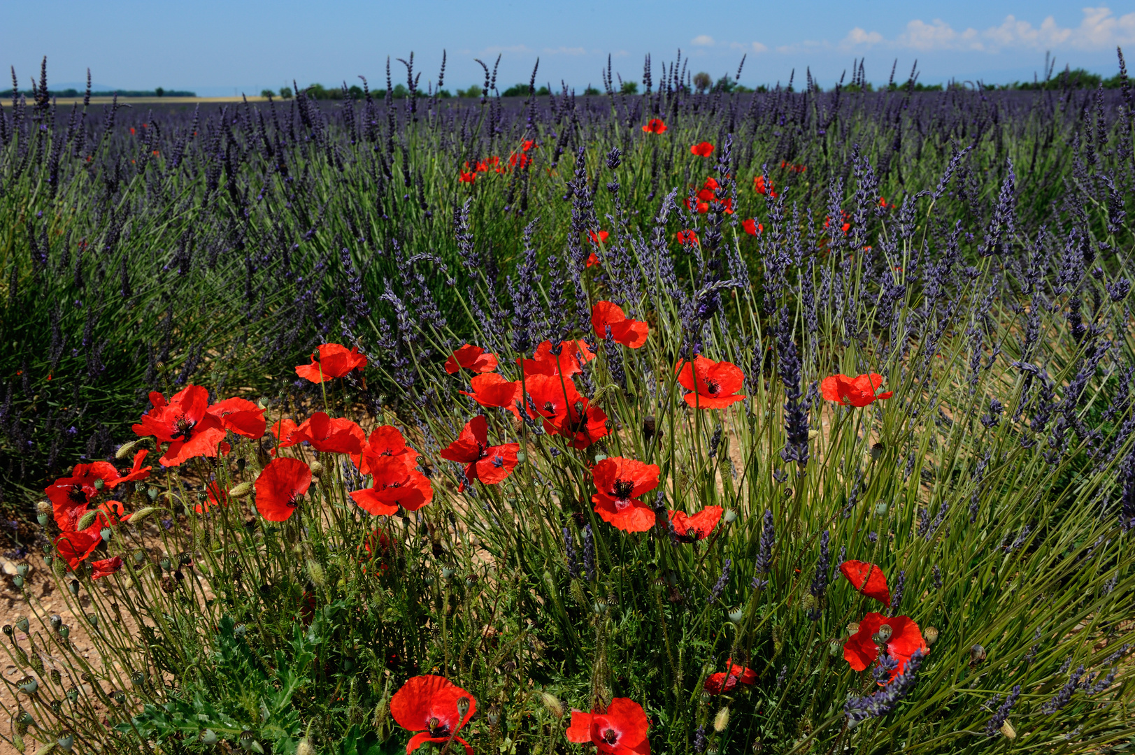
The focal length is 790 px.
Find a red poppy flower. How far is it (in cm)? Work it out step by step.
Pixel: (183, 425)
Edges: (147, 412), (222, 440)
Apparent span = sqrt((222 - 147)^2 + (440 - 412)^2) = 80 px
True span: about 7.5 cm
Distance from the camera = focal length * true span / apparent span = 790 * 7.5 / 80 = 74.1 cm
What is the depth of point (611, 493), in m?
0.676
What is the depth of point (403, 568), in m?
0.840
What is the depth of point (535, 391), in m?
0.709
